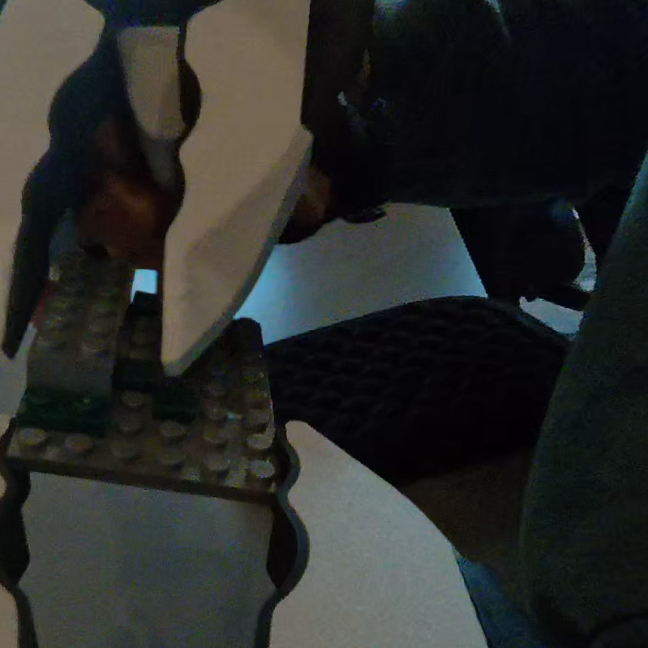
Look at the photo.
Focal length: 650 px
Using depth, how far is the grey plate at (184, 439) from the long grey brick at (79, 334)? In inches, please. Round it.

I'd say 1 inch.

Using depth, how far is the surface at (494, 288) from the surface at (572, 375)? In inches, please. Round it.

I'd say 40 inches.

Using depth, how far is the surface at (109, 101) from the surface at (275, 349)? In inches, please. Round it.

I'd say 9 inches.

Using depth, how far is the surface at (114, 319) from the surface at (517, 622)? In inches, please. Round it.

I'd say 4 inches.

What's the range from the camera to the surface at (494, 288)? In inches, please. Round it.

48 inches.

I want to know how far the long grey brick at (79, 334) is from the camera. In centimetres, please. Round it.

Estimated at 12 centimetres.

